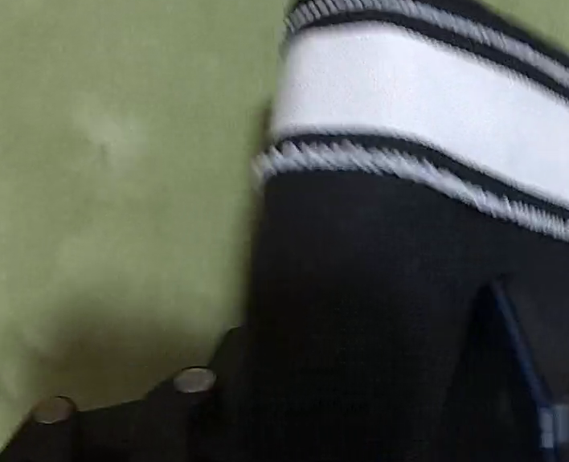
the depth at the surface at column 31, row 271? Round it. About 16cm
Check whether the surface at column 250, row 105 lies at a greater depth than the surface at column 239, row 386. Yes
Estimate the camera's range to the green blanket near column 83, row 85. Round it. About 19cm
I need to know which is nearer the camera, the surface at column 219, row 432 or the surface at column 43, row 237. The surface at column 219, row 432
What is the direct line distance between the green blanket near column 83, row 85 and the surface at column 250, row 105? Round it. About 7cm
